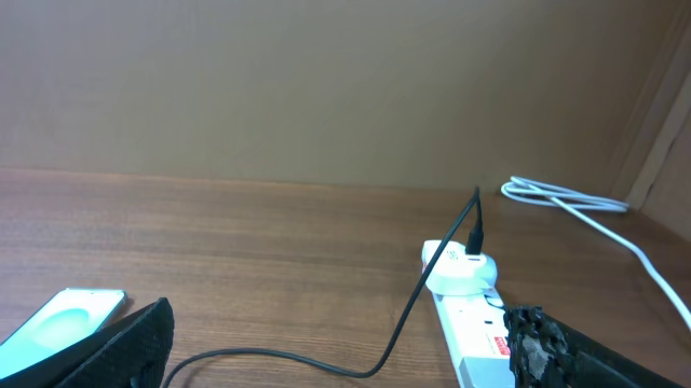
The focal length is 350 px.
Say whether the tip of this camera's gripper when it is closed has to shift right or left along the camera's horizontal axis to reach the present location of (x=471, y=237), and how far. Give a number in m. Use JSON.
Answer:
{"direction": "right", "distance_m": 0.129}

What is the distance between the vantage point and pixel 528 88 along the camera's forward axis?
1.869 feet

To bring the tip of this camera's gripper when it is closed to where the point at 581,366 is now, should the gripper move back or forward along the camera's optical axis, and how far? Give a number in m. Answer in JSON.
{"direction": "back", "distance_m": 0.027}

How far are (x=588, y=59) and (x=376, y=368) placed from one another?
0.571 metres

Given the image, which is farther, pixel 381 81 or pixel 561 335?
pixel 381 81

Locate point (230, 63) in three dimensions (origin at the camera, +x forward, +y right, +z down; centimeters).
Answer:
(55.2, -17.7, -20.5)

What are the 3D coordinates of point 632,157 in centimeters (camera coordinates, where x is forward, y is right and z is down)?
(61.7, 51.6, -6.2)

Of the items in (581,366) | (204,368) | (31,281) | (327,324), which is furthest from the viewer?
(31,281)

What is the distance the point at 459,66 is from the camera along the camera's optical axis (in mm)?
555

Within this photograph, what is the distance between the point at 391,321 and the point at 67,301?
12.27 inches

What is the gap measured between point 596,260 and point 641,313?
9.7 centimetres

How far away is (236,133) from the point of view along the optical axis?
23.66 inches

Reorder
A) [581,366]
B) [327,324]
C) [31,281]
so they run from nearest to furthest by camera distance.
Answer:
1. [581,366]
2. [327,324]
3. [31,281]

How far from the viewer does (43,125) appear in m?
0.593

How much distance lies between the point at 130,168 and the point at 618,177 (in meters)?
0.888

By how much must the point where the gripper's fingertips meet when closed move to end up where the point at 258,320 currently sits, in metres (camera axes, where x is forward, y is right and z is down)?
(0.239, -0.080, 0.088)

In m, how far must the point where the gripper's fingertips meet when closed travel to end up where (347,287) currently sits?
0.298

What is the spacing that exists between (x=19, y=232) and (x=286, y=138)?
1.258 ft

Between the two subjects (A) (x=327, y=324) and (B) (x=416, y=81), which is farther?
(B) (x=416, y=81)

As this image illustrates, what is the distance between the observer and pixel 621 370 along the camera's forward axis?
0.198 feet

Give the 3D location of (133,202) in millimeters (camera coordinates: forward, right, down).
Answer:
(533, -320, 14)

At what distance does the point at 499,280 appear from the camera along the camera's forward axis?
41.1 cm

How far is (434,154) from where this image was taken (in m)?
0.618

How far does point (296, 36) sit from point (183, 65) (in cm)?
18.7

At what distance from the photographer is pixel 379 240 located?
1.553ft

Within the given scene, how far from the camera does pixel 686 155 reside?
21.61 inches

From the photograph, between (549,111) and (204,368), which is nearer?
(204,368)
